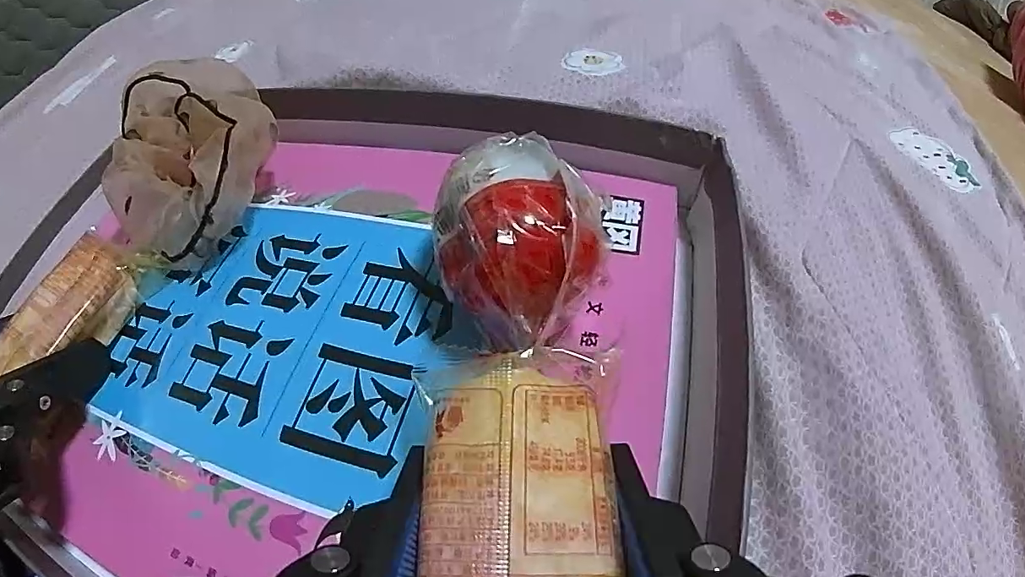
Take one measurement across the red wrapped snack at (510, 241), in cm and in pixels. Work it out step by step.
Physical span: about 5.0 cm
Edge pixels: (435, 260), (601, 220)
Apparent span = sqrt((601 - 435)^2 + (260 - 220)^2) = 171 px
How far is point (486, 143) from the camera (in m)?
0.15
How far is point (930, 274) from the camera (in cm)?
18.3
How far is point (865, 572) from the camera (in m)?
0.11
